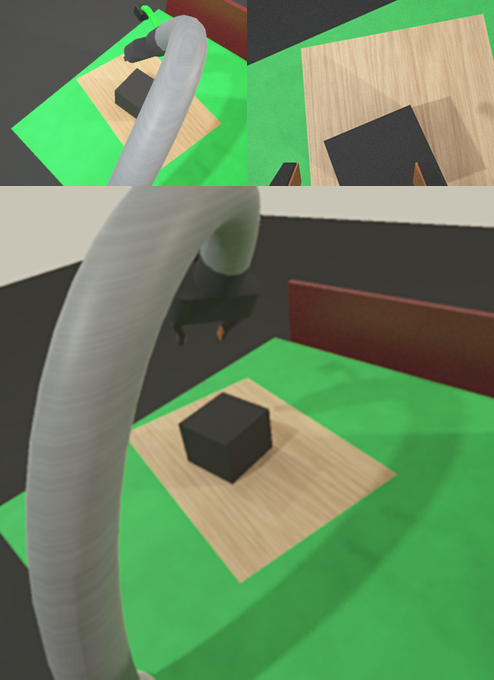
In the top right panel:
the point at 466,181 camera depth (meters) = 0.303
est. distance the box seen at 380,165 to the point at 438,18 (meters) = 0.257
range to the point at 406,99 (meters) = 0.331
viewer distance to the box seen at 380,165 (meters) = 0.235
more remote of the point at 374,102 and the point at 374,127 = point at 374,102
